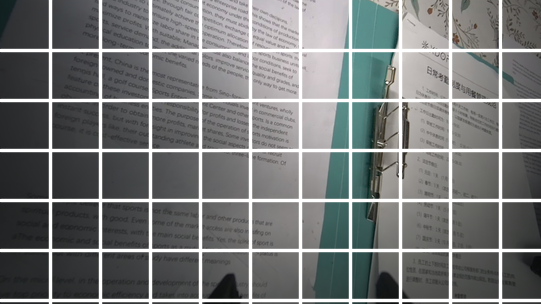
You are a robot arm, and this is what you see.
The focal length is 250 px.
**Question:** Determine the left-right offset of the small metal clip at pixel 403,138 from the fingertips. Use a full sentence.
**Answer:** The side-to-side move that centers the gripper on the small metal clip at pixel 403,138 is 8.7 cm right.

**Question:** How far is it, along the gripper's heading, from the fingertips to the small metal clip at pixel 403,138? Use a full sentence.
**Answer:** Measured along the approach axis, the fingertips are short of the small metal clip at pixel 403,138 by 13.8 cm.

